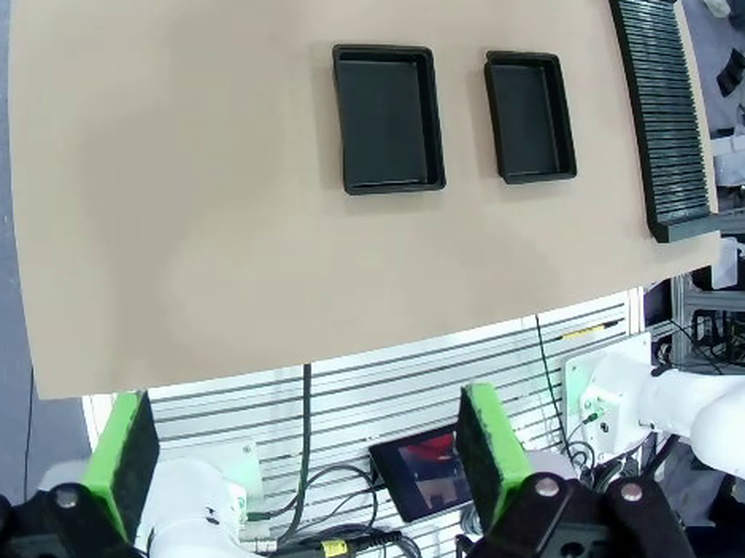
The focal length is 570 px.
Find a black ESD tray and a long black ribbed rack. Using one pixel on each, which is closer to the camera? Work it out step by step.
Black ESD tray: at (386, 89), depth ≈ 73.4 cm
Long black ribbed rack: at (679, 215), depth ≈ 86.6 cm
Depths: 73.4 < 86.6
Answer: black ESD tray
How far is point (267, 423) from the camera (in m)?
0.809
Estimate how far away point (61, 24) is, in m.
0.618
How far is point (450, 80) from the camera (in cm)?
76.5
